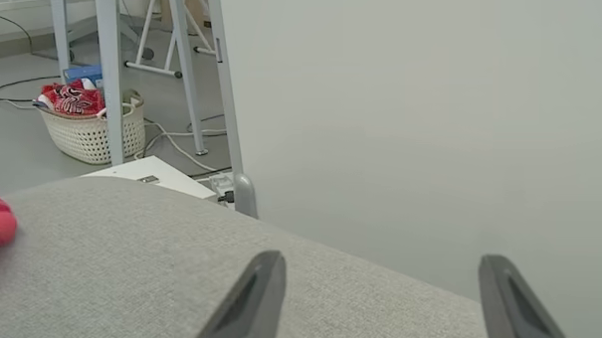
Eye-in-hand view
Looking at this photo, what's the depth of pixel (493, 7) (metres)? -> Depth: 0.461 m.
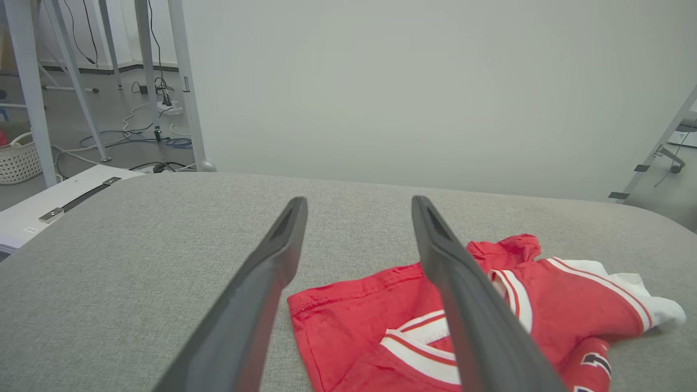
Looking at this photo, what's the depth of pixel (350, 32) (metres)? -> Depth: 0.546 m.
